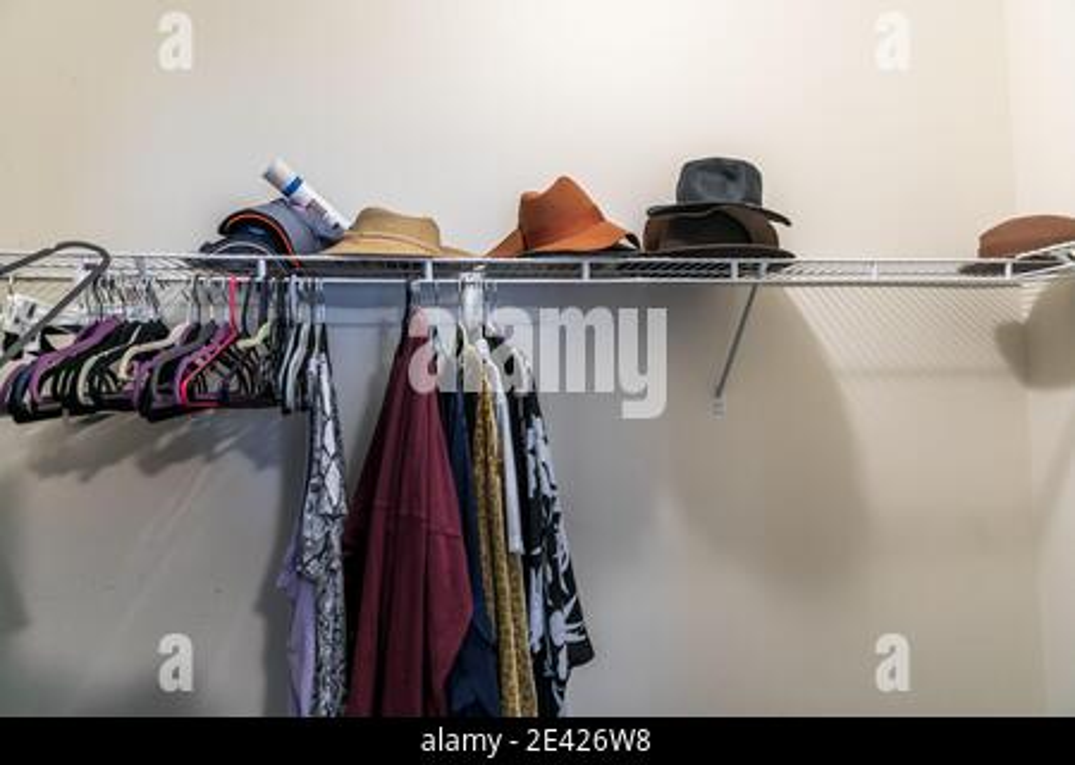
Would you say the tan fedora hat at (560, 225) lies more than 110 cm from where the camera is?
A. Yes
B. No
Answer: A.
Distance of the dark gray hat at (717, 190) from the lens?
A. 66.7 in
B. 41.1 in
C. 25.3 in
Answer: A.
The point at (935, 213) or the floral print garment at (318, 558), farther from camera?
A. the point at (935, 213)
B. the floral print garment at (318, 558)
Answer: A.
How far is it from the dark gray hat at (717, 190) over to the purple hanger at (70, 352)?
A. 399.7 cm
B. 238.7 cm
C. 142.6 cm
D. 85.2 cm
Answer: C.
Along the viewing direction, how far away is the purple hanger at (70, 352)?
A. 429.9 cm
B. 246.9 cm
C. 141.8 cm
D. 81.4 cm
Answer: C.
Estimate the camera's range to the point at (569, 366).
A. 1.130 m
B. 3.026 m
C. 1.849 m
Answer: C.
